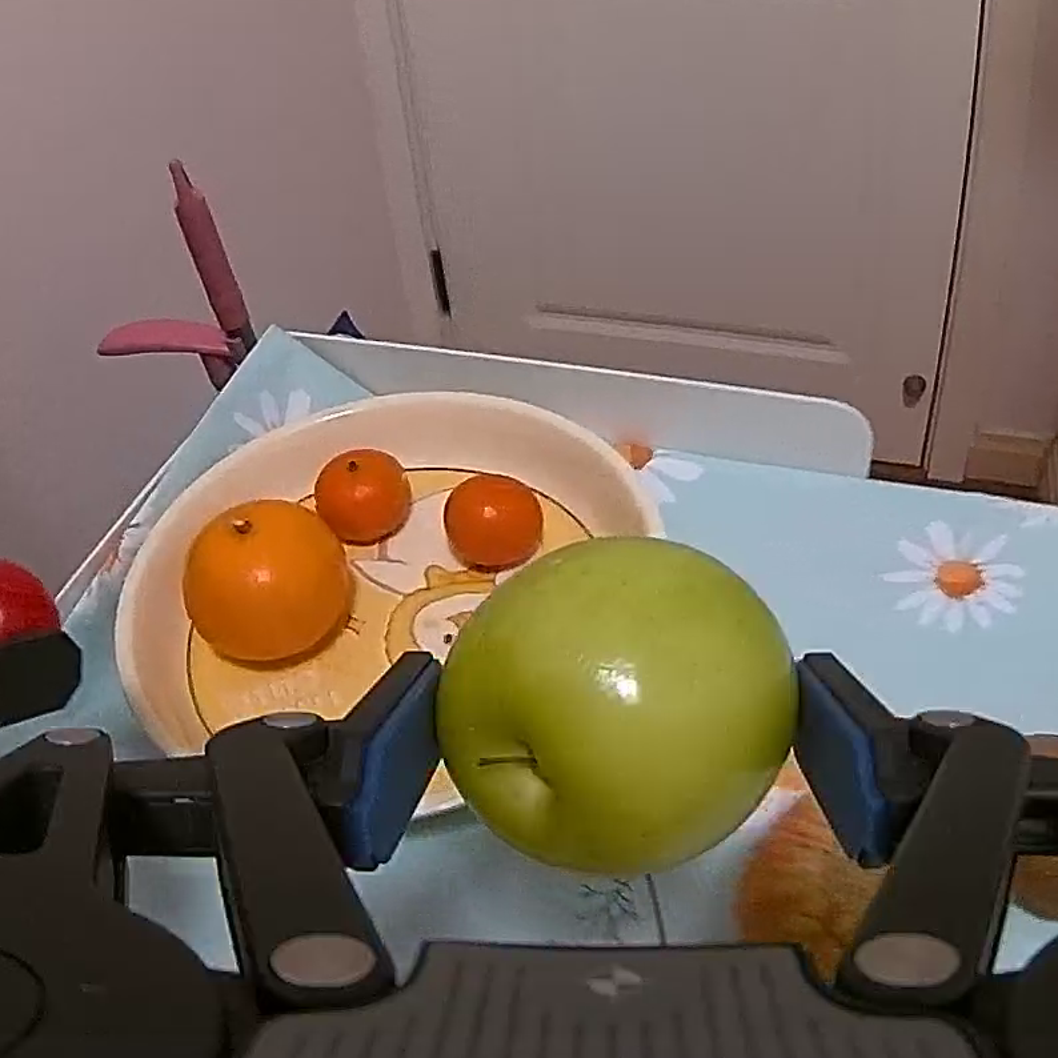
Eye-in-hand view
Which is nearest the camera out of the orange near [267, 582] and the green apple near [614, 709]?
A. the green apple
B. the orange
A. the green apple

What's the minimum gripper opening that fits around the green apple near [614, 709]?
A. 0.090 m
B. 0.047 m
B. 0.047 m

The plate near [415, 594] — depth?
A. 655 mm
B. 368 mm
B. 368 mm

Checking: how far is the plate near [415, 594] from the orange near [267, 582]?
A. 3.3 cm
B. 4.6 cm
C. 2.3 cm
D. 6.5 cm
D. 6.5 cm

